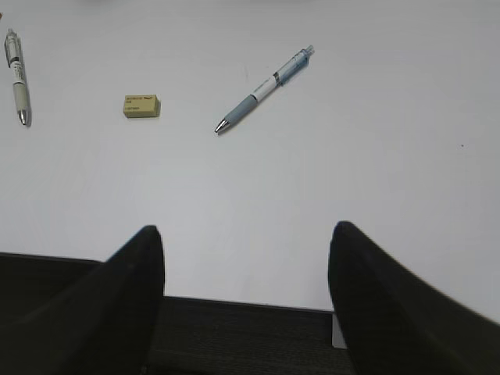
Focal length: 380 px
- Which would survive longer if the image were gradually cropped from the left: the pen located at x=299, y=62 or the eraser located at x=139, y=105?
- the pen
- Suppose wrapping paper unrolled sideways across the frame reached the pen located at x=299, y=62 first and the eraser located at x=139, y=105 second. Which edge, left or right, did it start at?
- right
